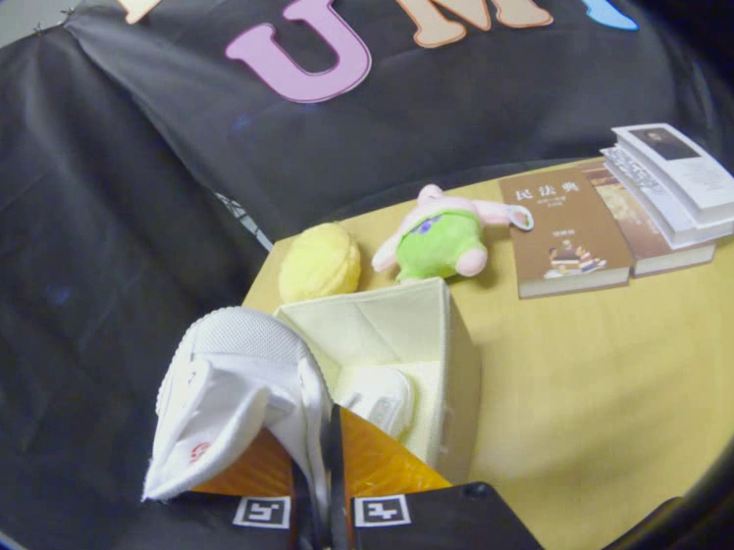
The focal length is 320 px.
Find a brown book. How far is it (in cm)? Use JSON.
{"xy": [562, 229], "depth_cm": 36.6}
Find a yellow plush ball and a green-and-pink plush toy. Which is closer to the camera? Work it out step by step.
Yellow plush ball: pixel (319, 262), depth ≈ 57.1 cm
Green-and-pink plush toy: pixel (442, 240), depth ≈ 41.2 cm
Compare the depths: 41.2 < 57.1
Closer to the camera: green-and-pink plush toy
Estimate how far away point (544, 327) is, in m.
0.331
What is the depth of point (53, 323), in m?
0.508
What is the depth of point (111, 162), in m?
0.677
